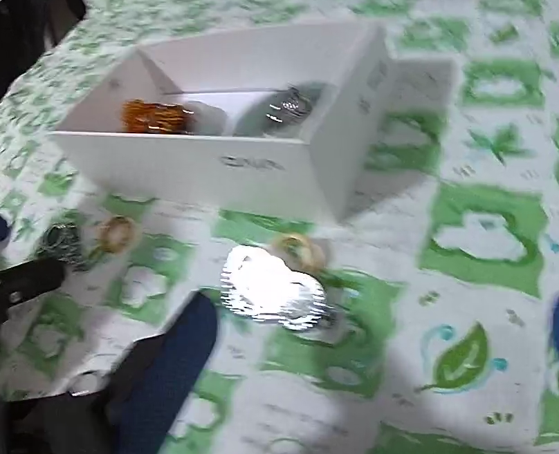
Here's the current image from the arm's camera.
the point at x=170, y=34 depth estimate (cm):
38.2
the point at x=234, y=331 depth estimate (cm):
15.7
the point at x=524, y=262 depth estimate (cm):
12.7
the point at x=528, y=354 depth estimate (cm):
10.9
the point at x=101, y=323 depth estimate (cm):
18.4
